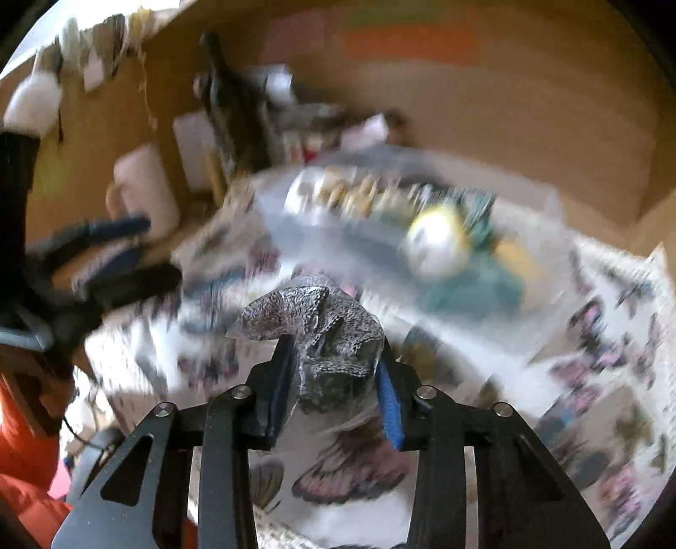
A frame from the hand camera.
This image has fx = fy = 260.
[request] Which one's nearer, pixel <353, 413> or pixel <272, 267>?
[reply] pixel <353, 413>
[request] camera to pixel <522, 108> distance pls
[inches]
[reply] 8.7
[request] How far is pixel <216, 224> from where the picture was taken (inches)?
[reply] 12.9
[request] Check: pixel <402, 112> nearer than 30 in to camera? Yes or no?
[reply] Yes
